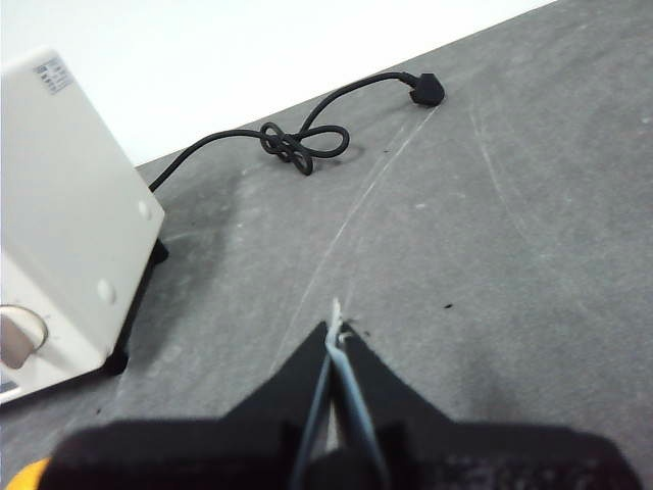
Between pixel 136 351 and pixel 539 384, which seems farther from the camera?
pixel 136 351

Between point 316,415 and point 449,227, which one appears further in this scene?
point 449,227

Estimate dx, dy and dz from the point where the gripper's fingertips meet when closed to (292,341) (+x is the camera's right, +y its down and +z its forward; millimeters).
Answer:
(-28, 38, 167)

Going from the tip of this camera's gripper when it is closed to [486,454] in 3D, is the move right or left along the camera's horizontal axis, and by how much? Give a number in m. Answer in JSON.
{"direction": "right", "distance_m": 0.018}

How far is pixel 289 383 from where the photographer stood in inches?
3.57

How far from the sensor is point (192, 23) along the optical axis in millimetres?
641

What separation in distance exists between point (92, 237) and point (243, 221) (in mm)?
155

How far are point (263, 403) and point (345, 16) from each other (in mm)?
668

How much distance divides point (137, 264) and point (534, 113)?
37.5 cm

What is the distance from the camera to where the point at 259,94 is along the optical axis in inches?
27.60

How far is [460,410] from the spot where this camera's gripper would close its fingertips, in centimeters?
12.1

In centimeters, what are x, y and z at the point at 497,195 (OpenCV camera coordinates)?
(12.3, -3.6, 34.9)

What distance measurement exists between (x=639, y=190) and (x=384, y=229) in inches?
6.82

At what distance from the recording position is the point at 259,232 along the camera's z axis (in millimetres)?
433

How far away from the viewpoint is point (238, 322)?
33.6 centimetres

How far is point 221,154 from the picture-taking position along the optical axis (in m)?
0.64

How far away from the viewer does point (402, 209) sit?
37.9 cm

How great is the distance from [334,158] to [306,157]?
0.04 metres

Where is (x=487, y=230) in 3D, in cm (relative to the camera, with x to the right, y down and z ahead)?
(10.7, -0.9, 32.2)

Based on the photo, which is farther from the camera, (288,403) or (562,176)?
(562,176)

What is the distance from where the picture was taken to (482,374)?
0.23 m

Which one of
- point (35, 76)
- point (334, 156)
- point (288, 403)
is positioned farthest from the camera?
point (334, 156)

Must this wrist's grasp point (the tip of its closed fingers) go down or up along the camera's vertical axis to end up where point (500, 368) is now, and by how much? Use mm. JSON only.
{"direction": "down", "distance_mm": 37}

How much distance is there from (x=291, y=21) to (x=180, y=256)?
1.287 ft

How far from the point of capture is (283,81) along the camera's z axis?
0.69 m

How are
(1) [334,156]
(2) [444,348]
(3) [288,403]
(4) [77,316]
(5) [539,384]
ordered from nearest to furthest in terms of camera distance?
(3) [288,403]
(5) [539,384]
(2) [444,348]
(4) [77,316]
(1) [334,156]

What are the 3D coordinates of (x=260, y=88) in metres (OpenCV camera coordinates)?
(-0.112, -0.234, 0.696)
